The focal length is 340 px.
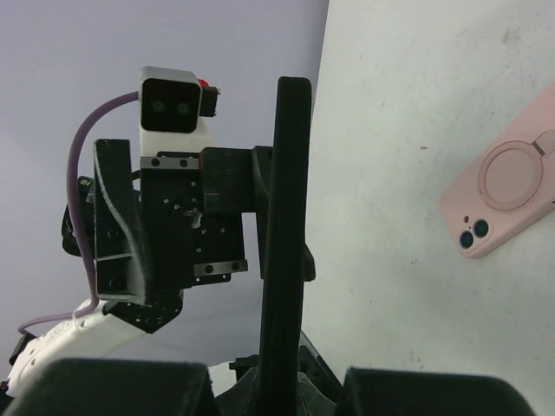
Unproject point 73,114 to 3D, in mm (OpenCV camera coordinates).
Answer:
(-337, -154, 564)

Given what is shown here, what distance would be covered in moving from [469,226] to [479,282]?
48 mm

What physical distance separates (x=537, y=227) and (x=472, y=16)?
7.64 inches

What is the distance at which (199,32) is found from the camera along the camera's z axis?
570 mm

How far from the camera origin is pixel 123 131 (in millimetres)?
579

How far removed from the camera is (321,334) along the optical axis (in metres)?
0.568

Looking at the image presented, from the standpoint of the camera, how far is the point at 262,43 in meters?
0.600

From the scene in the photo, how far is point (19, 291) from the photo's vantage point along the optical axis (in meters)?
0.632

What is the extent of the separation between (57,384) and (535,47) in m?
0.329

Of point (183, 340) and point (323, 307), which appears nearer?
point (323, 307)

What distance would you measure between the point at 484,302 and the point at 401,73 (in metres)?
0.261

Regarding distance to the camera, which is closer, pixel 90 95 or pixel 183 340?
pixel 90 95

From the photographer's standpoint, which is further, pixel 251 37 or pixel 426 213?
pixel 251 37

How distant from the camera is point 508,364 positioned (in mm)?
257

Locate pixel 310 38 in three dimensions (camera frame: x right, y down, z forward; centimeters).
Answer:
(6.3, -30.9, 62.3)

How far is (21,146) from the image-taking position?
55.6 cm

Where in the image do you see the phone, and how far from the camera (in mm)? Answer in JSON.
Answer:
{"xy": [507, 179], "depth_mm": 263}

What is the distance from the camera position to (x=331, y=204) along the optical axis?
0.547 meters
